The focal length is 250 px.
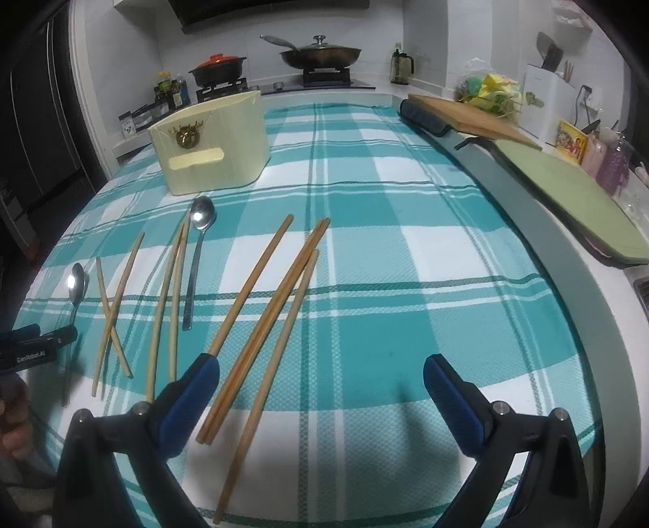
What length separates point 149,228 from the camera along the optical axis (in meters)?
0.285

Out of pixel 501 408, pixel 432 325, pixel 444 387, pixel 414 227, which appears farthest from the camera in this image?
pixel 414 227

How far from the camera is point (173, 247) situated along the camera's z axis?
247 millimetres

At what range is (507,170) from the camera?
0.722 feet

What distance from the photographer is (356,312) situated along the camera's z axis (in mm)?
187

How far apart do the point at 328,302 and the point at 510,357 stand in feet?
0.514

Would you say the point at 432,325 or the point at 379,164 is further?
the point at 379,164

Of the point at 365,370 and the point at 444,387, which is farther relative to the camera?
the point at 365,370

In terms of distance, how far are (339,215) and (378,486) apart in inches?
9.82

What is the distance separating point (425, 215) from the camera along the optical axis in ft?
0.851

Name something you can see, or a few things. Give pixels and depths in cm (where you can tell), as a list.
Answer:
- wooden board [470, 116]: 35.2 cm
- large spoon [76, 282]
- holder [210, 142]: 27.0 cm
- small spoon [201, 217]: 26.5 cm
- green mat [568, 195]

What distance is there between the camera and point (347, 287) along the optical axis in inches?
7.96

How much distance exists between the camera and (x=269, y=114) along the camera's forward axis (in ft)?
1.992

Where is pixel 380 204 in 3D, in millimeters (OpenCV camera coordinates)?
(70, -90, 276)

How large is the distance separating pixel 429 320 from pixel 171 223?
0.321 metres

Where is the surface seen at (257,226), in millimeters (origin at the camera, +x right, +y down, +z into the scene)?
(-68, -59, 262)

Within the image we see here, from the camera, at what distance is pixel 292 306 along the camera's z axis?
0.627 ft

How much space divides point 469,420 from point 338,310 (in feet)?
0.438
